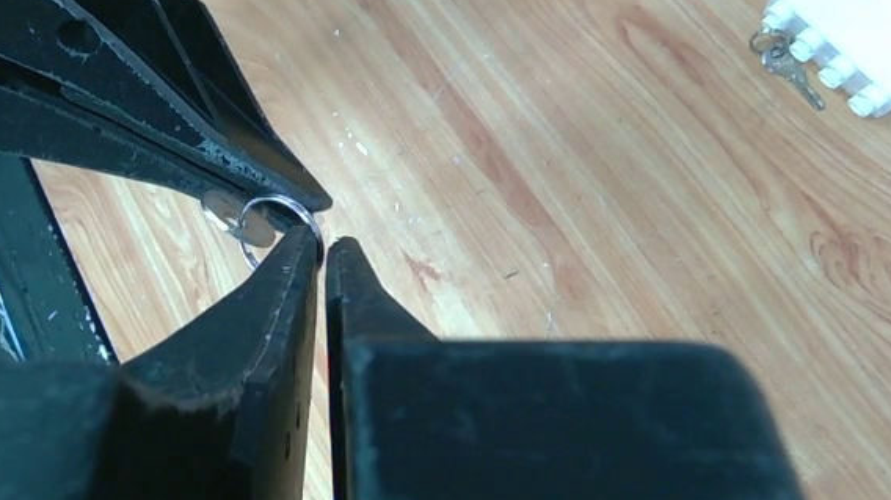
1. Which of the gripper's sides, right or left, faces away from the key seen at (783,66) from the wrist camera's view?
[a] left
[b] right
a
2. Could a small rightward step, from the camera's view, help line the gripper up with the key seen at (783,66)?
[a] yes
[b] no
a
